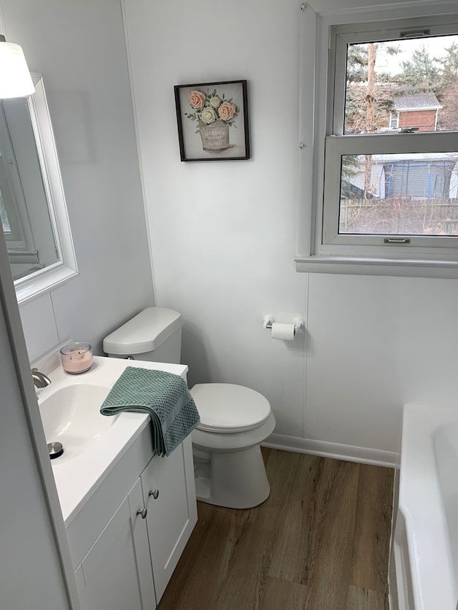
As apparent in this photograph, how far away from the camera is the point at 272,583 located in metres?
1.87

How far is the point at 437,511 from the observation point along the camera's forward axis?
67.3 inches

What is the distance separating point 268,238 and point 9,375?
5.38 feet

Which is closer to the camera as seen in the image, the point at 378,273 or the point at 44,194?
the point at 44,194

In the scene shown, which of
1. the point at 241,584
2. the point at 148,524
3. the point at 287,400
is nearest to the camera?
the point at 148,524

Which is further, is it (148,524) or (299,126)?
(299,126)

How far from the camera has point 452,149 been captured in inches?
75.1

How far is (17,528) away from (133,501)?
693mm

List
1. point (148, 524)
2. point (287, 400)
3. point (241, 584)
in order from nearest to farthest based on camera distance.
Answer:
point (148, 524) → point (241, 584) → point (287, 400)

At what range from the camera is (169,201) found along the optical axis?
7.70 feet

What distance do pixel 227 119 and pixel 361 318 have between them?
1.11m

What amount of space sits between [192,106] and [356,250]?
100cm

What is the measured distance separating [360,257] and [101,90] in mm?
1348

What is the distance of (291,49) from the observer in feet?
6.41

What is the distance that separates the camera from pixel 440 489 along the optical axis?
181 centimetres

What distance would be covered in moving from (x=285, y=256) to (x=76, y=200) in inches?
38.5

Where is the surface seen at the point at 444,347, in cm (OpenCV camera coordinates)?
(99, 20, 215)

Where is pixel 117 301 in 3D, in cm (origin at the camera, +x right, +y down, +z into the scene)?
(-53, -2, 222)

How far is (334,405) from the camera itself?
2.43 meters

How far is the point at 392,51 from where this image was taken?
189 cm

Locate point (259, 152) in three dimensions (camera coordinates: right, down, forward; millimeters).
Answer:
(141, -691, 2137)

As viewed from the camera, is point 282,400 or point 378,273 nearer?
point 378,273

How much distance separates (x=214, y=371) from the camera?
2612 mm
